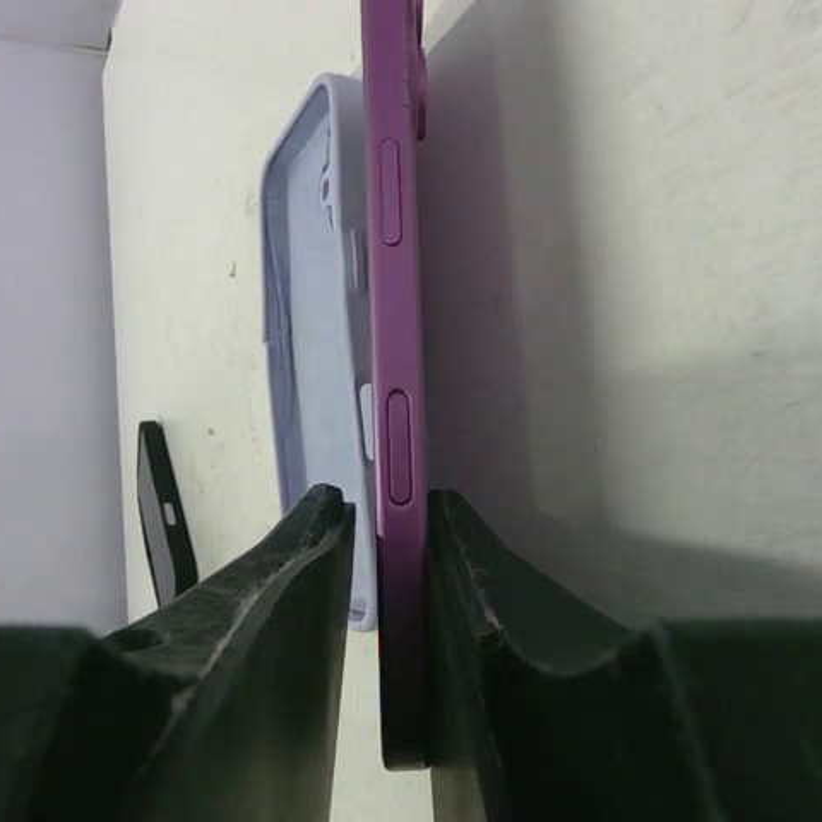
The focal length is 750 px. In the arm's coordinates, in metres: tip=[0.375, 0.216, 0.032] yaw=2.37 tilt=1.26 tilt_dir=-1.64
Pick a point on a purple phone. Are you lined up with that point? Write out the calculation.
Purple phone: pixel (394, 67)
Spot straight below the gripper: (484, 491)
Offset right in the picture ≈ 0.023 m (as if seen from straight overhead; perspective puts the point's pixel left of the landing spot)
Offset up in the picture ≈ 0.075 m
Picture right, in the arm's axes = (cos(yaw), sin(yaw)) = (cos(2.37), sin(2.37)) = (-0.717, 0.697)
Picture up, in the arm's axes = (-sin(yaw), cos(yaw)) = (-0.697, -0.717)
Move = offset right * picture right + offset up * picture up = 0.023 * (-0.717, 0.697) + 0.075 * (-0.697, -0.717) = (-0.069, -0.038) m
Goal = tip + move = (0.375, 0.216) + (-0.069, -0.038) = (0.306, 0.178) m
Length of the move = sqrt((-0.069)^2 + (-0.038)^2) = 0.079 m
Lined up (within 0.02 m)? 0.079 >= 0.02, so no
